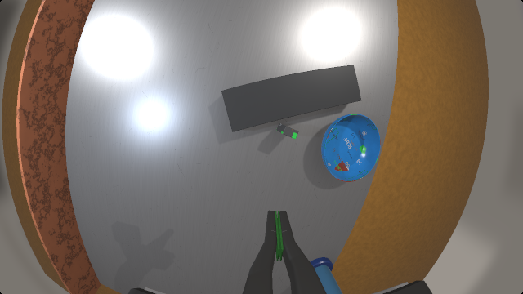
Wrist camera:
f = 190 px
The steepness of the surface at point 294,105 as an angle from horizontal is 0°.
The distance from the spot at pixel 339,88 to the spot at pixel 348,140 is 12.2 centimetres.
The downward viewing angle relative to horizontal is 77°.
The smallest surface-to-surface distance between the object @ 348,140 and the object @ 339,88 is 2.1 centimetres.
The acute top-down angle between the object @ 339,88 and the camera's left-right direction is 14°.
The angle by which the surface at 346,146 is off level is 0°.
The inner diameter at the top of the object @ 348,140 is 13.8 centimetres.
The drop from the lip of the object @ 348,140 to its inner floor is 4.1 centimetres.
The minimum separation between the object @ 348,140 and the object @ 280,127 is 6.1 centimetres.
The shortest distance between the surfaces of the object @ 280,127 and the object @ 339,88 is 1.1 centimetres.
